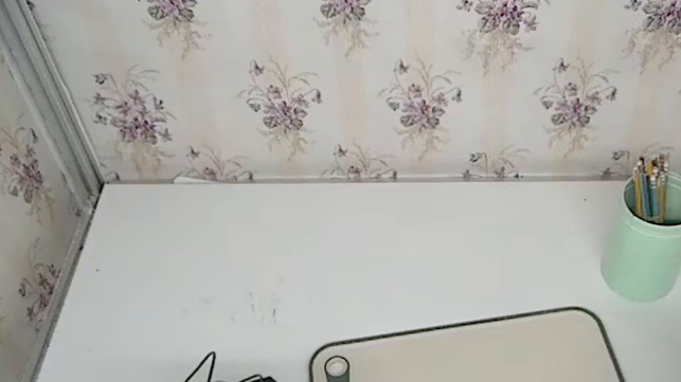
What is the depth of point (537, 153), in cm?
123.8
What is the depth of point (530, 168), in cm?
126.7
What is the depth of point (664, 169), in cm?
99.7
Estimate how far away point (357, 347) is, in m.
1.030
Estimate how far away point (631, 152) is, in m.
1.249
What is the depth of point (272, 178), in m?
1.263
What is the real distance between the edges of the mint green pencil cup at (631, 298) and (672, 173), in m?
0.186
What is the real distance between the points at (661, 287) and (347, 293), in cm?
44.5
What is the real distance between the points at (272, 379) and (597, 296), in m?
0.499
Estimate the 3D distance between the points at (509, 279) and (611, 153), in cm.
30.2
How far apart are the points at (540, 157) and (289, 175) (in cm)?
40.8
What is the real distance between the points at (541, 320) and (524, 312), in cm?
2.6
